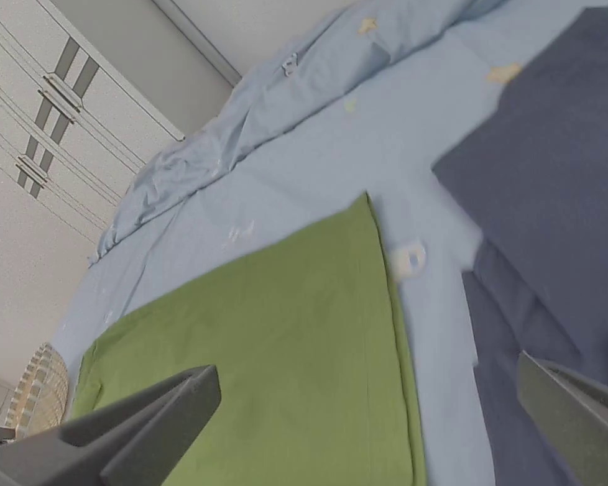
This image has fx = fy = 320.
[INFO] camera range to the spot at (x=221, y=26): 135.9 centimetres
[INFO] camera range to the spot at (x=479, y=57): 26.7 centimetres
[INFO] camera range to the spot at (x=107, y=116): 128.4 centimetres
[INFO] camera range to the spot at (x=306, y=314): 22.0 centimetres
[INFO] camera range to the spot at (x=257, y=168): 49.1 centimetres
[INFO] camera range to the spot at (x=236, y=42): 141.9 centimetres
